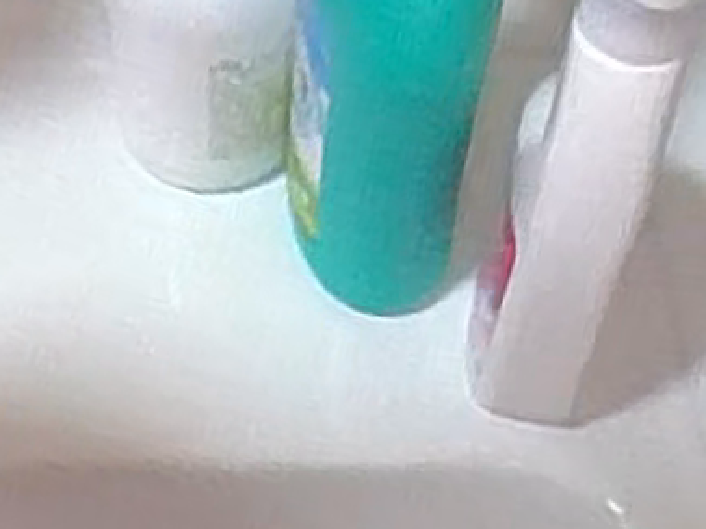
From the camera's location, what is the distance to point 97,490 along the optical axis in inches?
22.16

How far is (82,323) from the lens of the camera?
0.599 metres

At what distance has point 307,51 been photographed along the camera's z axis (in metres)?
0.519

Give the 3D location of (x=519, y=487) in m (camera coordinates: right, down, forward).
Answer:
(0.062, 0.084, 0.556)

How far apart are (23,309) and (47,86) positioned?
0.110 m

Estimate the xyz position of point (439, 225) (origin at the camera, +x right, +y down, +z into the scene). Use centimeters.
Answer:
(3.3, -1.6, 56.0)

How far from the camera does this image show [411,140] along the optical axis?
1.759 ft

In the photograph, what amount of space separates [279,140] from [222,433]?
122 mm

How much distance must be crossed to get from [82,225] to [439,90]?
0.192m

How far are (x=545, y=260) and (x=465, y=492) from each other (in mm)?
103

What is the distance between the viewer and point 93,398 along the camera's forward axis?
0.584 metres

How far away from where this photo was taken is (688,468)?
0.545 m

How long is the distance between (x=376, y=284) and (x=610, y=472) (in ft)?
0.385

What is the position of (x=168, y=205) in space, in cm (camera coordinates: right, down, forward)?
(-8.2, -2.6, 62.4)

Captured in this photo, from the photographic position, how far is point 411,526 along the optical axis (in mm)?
559

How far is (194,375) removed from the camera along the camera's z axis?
0.588 m

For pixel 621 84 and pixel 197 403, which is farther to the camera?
pixel 197 403

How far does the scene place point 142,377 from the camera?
1.929 feet

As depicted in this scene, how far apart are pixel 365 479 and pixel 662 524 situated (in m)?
0.111
